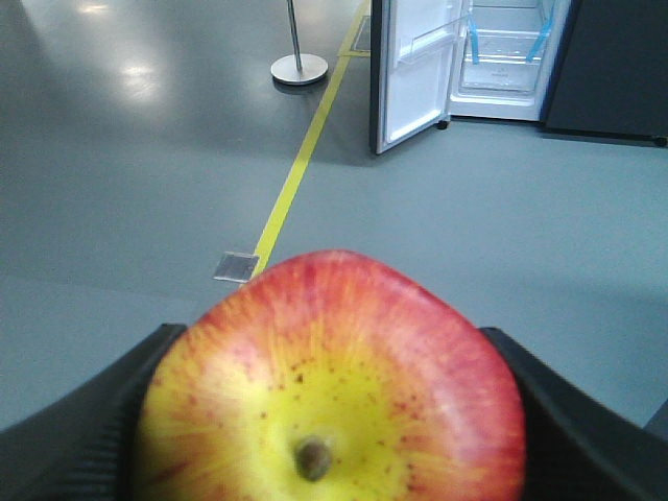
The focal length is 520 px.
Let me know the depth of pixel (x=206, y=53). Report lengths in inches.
Close to 107.4 in.
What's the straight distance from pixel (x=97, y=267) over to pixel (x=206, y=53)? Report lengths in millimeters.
About 1522 mm apart.
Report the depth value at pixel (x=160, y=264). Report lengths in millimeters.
Somewhere near 1632 mm.
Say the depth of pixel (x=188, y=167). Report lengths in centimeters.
About 200.6 cm from the camera.
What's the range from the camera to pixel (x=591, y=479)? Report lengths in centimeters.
Looks like 7.1 cm.
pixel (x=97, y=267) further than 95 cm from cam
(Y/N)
Y.
